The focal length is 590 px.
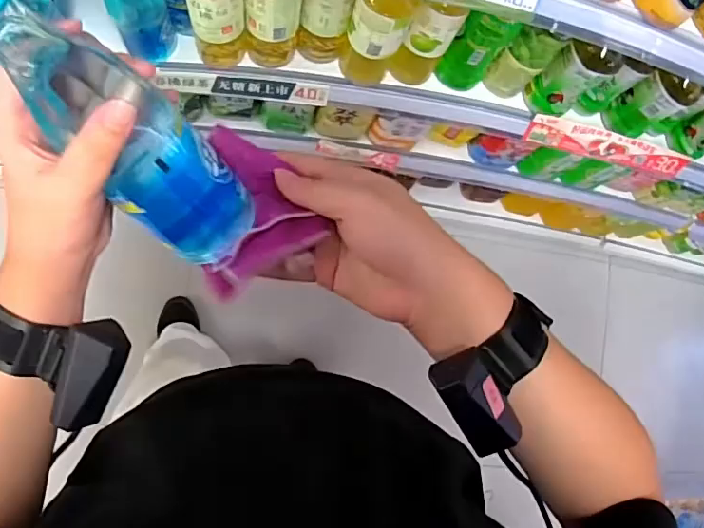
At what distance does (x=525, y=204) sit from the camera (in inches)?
50.64

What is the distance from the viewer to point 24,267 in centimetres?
28.5

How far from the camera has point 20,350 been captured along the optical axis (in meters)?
0.289

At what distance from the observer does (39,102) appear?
243mm

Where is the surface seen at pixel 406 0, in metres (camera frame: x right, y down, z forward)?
(0.066, -0.257, 0.536)

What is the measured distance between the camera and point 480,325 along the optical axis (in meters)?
0.349

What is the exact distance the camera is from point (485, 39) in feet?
1.925

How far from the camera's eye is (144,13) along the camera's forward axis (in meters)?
0.567

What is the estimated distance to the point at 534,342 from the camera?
353 mm

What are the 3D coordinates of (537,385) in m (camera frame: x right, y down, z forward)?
(0.119, 0.072, 0.349)

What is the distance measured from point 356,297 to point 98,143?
0.188 meters

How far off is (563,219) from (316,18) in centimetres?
91.1

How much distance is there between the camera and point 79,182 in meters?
0.259

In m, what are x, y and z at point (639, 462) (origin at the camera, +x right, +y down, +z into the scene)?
(0.208, 0.126, 0.354)
